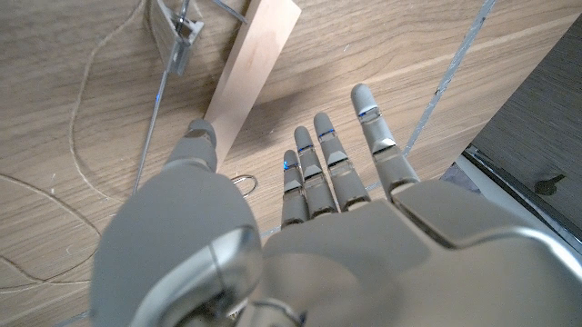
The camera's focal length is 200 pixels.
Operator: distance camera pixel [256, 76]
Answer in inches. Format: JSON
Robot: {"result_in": 5.9}
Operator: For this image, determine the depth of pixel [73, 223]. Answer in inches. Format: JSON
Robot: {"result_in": 7.8}
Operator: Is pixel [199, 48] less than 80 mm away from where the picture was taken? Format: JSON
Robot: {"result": false}
